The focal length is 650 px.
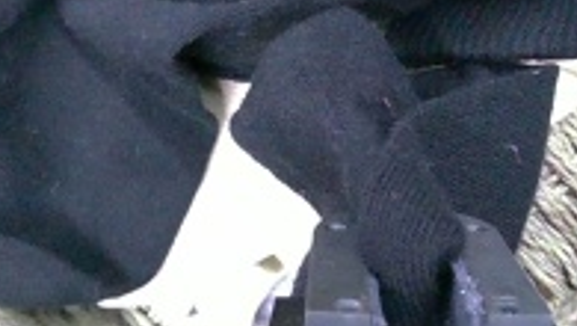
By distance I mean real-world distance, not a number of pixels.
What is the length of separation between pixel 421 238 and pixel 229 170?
11.0 centimetres

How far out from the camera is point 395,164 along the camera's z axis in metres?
0.093

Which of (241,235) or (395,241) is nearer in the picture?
(395,241)

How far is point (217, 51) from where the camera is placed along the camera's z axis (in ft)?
0.532

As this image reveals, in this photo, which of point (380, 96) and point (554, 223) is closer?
point (380, 96)

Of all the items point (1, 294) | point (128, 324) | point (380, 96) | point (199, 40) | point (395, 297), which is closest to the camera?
point (395, 297)

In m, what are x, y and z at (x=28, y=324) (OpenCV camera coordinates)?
(-0.090, 0.057, 0.227)

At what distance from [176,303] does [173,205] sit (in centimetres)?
3.0

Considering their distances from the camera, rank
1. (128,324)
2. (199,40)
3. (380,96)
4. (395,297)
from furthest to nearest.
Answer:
1. (128,324)
2. (199,40)
3. (380,96)
4. (395,297)

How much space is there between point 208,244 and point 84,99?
54mm

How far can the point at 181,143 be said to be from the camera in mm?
191

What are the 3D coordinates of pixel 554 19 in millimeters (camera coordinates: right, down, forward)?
(61, -33, 145)

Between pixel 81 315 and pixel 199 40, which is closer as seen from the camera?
pixel 199 40

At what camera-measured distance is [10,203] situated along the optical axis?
0.192m

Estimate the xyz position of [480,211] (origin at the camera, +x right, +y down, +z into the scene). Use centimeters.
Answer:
(4.0, 1.0, 13.0)

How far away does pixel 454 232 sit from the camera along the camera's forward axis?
0.303ft

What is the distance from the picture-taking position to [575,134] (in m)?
0.200

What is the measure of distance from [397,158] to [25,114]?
0.425 feet

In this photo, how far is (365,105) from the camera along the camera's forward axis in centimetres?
11.5

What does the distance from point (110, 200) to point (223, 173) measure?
34mm

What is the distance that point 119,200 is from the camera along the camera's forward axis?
195 millimetres

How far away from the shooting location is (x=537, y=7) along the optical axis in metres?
0.149
